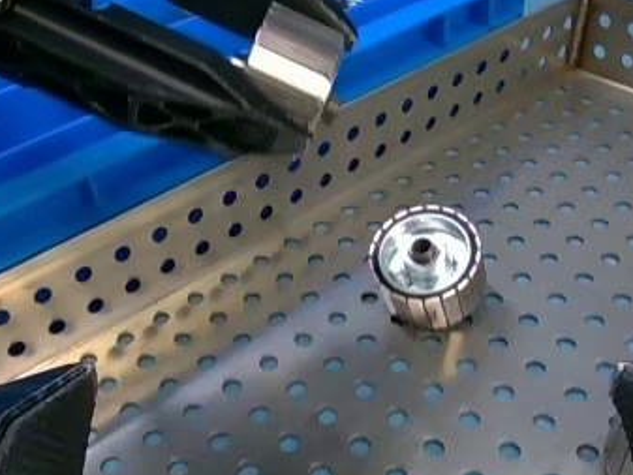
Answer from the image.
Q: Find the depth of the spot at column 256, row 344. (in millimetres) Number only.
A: 258
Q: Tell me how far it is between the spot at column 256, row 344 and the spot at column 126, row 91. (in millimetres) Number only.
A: 117
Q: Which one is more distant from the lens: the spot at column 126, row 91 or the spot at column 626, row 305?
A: spot at column 626, row 305
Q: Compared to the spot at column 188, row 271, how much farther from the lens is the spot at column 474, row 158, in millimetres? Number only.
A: 55
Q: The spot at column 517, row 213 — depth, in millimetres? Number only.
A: 302
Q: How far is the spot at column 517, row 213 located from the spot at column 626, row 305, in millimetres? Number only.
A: 59
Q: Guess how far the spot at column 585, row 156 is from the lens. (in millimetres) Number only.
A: 329
